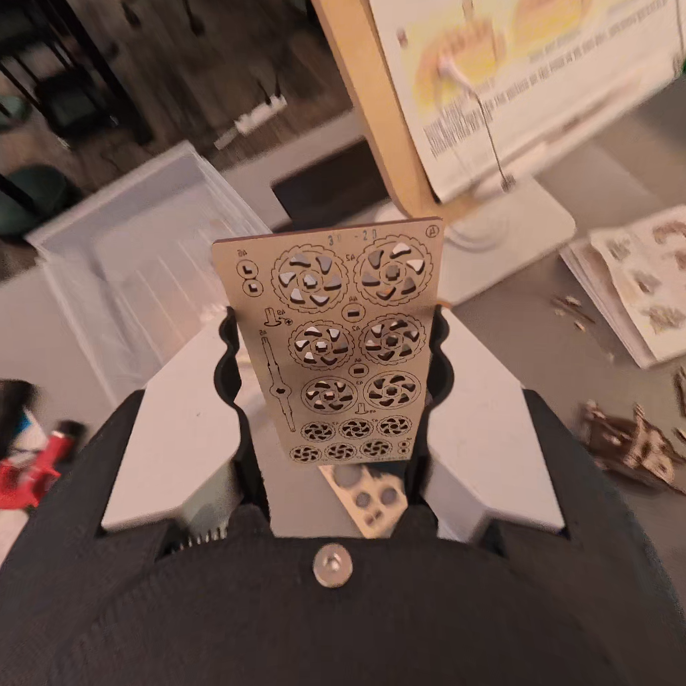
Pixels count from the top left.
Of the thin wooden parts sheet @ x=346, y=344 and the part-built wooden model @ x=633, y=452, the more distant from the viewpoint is the part-built wooden model.
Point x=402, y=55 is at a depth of 0.21m.
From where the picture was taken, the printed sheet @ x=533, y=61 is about 0.24m away.
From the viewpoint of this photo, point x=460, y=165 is 0.24m away.
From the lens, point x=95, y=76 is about 1.50m away.
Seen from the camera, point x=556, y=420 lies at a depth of 0.08m.
